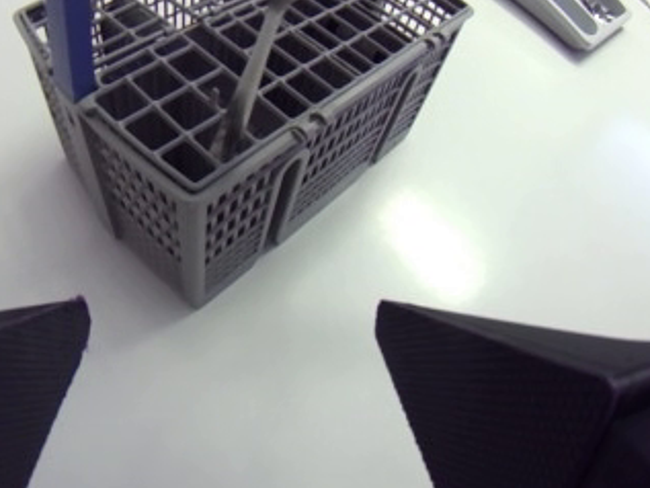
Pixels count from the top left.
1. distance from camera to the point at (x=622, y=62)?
about 535 millimeters
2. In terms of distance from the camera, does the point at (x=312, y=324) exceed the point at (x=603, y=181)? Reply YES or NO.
NO
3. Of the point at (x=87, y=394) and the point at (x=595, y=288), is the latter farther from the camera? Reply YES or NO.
YES
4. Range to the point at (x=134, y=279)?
about 246 millimeters
